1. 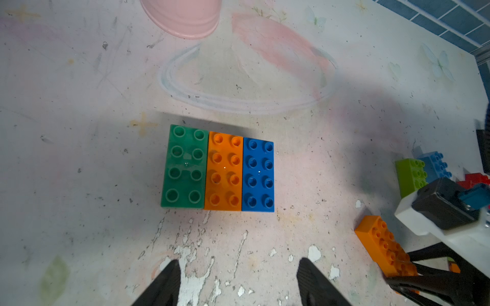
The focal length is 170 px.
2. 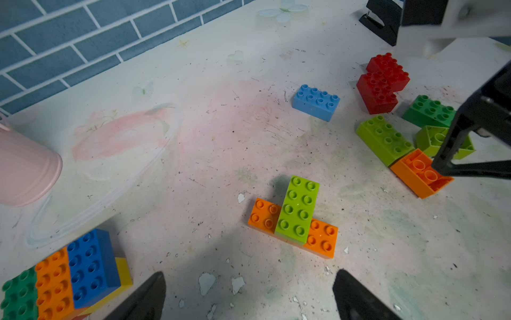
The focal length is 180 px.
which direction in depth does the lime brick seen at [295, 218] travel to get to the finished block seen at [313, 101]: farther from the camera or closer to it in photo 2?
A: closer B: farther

B

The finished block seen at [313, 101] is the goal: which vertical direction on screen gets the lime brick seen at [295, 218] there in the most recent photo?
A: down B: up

B

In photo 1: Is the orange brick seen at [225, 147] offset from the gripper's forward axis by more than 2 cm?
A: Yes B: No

A

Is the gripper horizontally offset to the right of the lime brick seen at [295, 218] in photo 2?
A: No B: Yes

A

